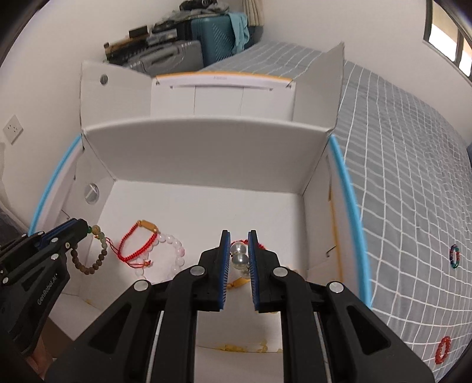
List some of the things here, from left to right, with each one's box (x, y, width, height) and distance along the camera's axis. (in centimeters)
- white cardboard box: [31, 44, 337, 338], 22.0 cm
- red string bracelet: [106, 220, 53, 48], 22.0 cm
- gray suitcase: [123, 41, 81, 36], 56.5 cm

